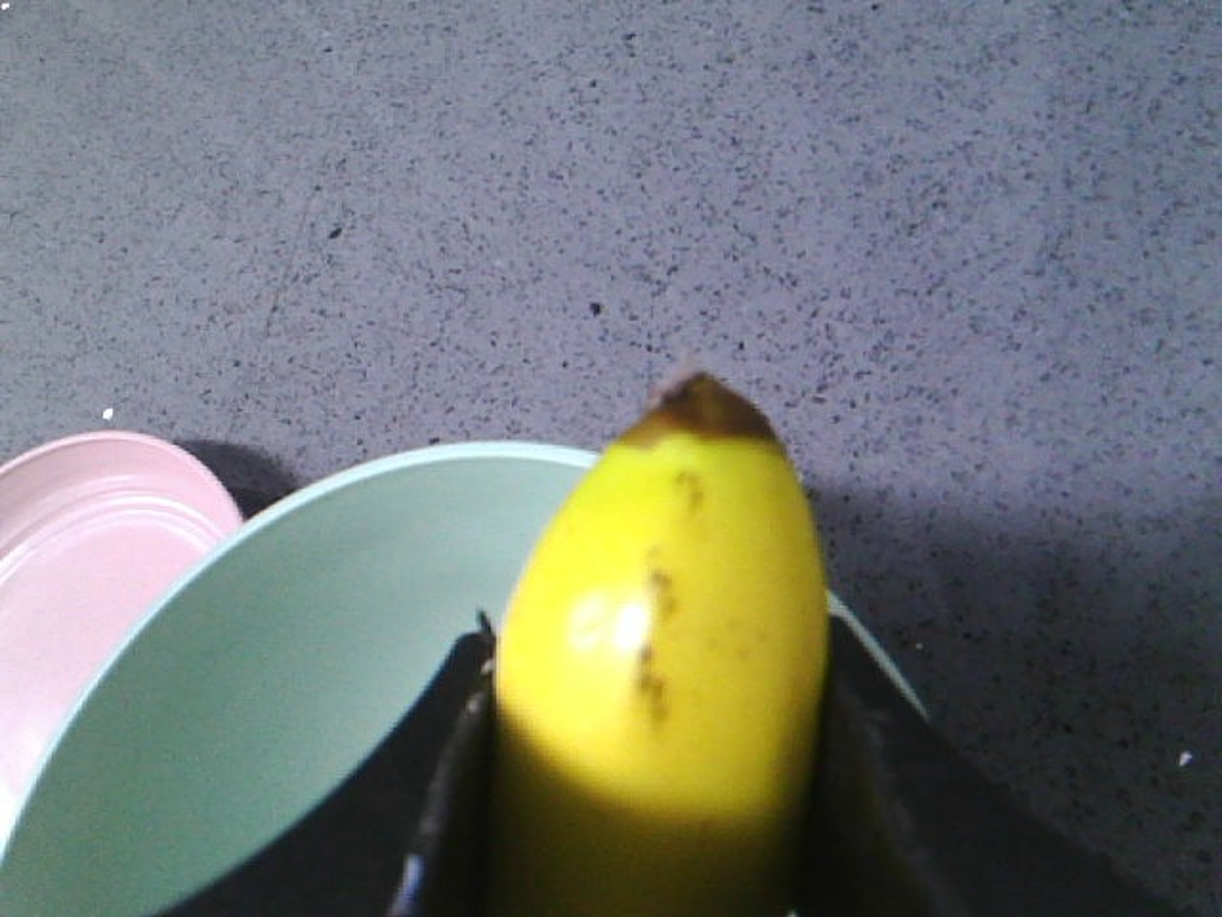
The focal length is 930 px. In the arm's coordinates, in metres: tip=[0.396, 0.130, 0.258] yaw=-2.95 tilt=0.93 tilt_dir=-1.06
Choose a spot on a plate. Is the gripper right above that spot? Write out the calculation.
Plate: pixel (107, 514)
Going straight down, the gripper lands at: (623, 692)
Gap right in the picture: about -0.251 m
Gap up in the picture: about 0.121 m
Picture right, in the arm's axes = (cos(yaw), sin(yaw)) = (cos(-2.95), sin(-2.95)) = (-0.982, -0.190)
Picture up, in the arm's axes = (-sin(yaw), cos(yaw)) = (0.190, -0.982)
Move = gap right * picture right + gap up * picture up = -0.251 * (-0.982, -0.190) + 0.121 * (0.190, -0.982) = (0.269, -0.071) m
New position = tip + move = (0.396, 0.130) + (0.269, -0.071) = (0.665, 0.059) m
Length of the move = sqrt(0.269^2 + (-0.071)^2) = 0.278 m
Lined up (within 0.02 m)? 0.278 >= 0.02, so no
